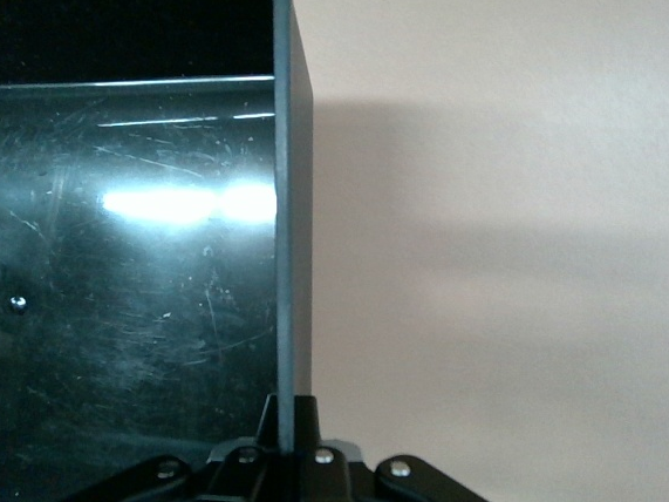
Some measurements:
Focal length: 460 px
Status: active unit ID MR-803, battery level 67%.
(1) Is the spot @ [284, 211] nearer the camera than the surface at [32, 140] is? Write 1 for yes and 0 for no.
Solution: 1
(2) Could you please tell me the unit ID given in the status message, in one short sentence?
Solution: The active unit ID is MR-803.
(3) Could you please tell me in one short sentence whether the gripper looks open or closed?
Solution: The gripper looks closed, with its dark fingers close together at the bottom of the view.
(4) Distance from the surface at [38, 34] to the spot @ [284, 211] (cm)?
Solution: roughly 14.2cm
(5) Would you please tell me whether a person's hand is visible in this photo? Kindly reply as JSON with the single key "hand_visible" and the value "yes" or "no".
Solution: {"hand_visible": "no"}
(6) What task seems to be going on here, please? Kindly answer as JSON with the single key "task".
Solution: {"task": "The robot seems to be gripping or reaching for the edge of a dark, scratched container, though the exact goal isn't clear."}
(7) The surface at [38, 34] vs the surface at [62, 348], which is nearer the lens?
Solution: the surface at [38, 34]
